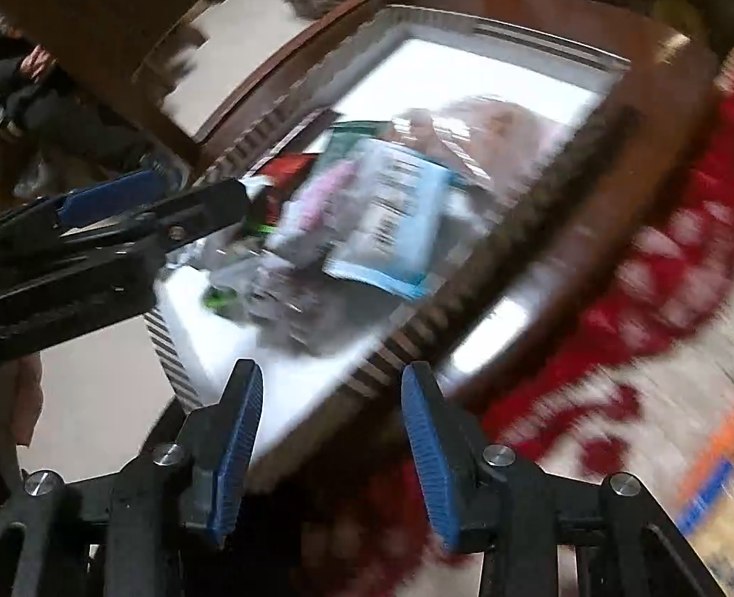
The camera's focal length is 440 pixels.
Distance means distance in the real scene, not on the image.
Going straight from pixel (8, 165) to pixel (424, 588) covers 2550 mm.
The direct distance between pixel (78, 133) and pixel (367, 271) works out to 1270 mm.
The distance between the camera and pixel (78, 133) comes out to 1022 mm.
